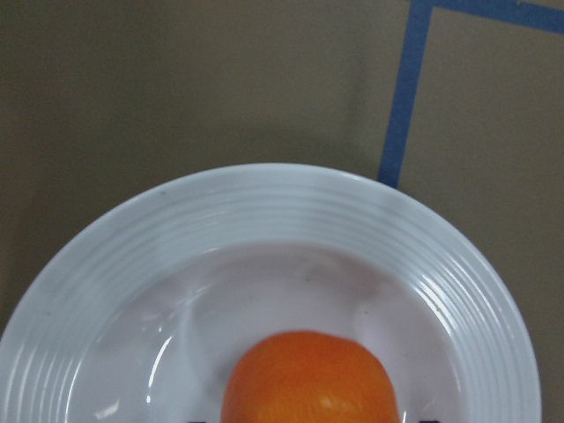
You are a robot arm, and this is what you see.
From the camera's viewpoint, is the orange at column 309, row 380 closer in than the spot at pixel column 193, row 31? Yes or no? Yes
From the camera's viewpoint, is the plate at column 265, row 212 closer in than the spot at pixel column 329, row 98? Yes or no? Yes
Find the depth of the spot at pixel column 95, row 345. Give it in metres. 0.156 metres
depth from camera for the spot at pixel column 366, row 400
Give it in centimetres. 14.5 centimetres
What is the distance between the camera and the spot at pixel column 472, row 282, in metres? 0.160 metres
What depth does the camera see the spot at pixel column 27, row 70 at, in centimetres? 17.2 centimetres
